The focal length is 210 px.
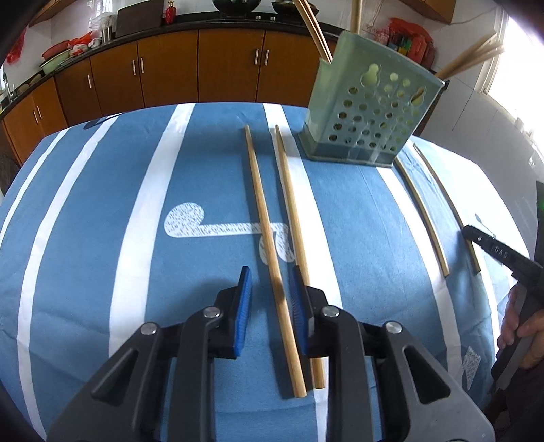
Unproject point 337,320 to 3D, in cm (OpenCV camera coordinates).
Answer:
(2.5, 3.7, 7.0)

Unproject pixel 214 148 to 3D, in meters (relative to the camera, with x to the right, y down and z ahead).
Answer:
(-0.062, -0.080, 0.212)

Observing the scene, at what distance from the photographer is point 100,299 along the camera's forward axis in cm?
10.5

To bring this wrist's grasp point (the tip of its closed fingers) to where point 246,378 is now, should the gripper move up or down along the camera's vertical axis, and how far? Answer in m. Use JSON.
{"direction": "down", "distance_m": 0.058}

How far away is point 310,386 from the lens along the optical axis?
9.8 centimetres

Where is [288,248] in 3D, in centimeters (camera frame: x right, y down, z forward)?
(1.3, 2.0, 15.5)

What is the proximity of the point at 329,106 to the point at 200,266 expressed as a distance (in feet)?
0.580

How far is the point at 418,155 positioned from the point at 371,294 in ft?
1.002

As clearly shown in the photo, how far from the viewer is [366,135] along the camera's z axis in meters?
0.201

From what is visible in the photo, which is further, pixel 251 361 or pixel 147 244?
pixel 147 244

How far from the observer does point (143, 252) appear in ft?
0.437

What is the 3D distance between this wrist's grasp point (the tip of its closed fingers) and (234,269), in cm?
2.6

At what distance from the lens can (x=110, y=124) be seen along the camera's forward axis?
0.225m

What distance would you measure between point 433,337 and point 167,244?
235 millimetres

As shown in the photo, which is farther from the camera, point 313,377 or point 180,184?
point 180,184

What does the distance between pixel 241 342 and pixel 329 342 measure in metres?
0.034

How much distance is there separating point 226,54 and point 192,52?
204 mm

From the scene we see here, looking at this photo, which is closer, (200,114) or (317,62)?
(200,114)

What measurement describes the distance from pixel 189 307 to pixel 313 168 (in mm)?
176

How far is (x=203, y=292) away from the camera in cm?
12.6

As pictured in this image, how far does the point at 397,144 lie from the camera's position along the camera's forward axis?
8.49 inches

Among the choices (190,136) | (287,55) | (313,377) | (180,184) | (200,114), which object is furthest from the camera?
(287,55)

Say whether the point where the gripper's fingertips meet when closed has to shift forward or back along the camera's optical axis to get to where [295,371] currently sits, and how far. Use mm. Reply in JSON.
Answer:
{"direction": "back", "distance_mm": 31}

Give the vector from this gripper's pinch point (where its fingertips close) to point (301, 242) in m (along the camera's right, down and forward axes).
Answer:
(0.022, -0.019, 0.024)

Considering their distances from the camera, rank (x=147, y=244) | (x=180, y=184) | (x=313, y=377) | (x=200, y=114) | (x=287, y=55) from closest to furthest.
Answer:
(x=313, y=377) → (x=147, y=244) → (x=180, y=184) → (x=200, y=114) → (x=287, y=55)

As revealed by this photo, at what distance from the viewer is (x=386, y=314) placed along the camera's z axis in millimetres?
131

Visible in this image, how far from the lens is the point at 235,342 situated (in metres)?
0.066
